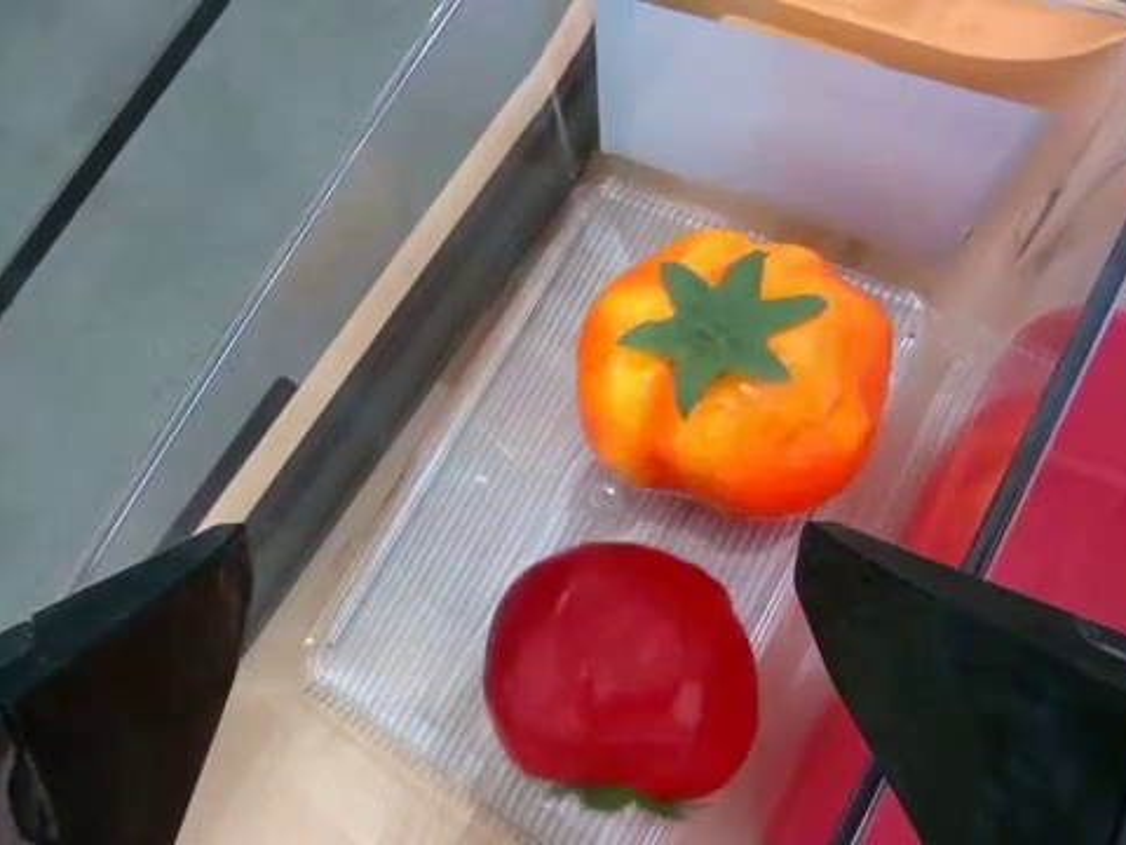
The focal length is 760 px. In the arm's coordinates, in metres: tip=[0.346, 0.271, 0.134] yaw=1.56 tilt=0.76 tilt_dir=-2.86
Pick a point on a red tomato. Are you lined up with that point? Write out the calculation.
Red tomato: at (620, 672)
Going straight down, the gripper lands at: (586, 625)
Error right in the picture ~ 0.006 m
Error up in the picture ~ -0.011 m
Picture right, in the arm's axes = (cos(yaw), sin(yaw)) = (cos(1.56), sin(1.56)) = (0.011, 1.000)
Picture up, in the arm's axes = (-sin(yaw), cos(yaw)) = (-1.000, 0.011)
Move = error right * picture right + error up * picture up = 0.006 * (0.011, 1.000) + (-0.011) * (-1.000, 0.011) = (0.011, 0.006) m
Goal = tip + move = (0.346, 0.271) + (0.011, 0.006) = (0.357, 0.277) m
Length of the move = sqrt(0.011**2 + 0.006**2) = 0.013 m
Lined up (within 0.02 m)? 0.013 < 0.02, so yes
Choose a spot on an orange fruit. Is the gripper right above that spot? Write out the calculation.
Orange fruit: at (728, 374)
Going straight down, the gripper lands at: (586, 625)
Error right in the picture ~ 0.037 m
Error up in the picture ~ 0.056 m
Picture right, in the arm's axes = (cos(yaw), sin(yaw)) = (cos(1.56), sin(1.56)) = (0.011, 1.000)
Picture up, in the arm's axes = (-sin(yaw), cos(yaw)) = (-1.000, 0.011)
Move = error right * picture right + error up * picture up = 0.037 * (0.011, 1.000) + 0.056 * (-1.000, 0.011) = (-0.056, 0.038) m
Goal = tip + move = (0.346, 0.271) + (-0.056, 0.038) = (0.290, 0.309) m
Length of the move = sqrt((-0.056)**2 + 0.038**2) = 0.068 m
Lined up (within 0.02 m)? 0.068 >= 0.02, so no
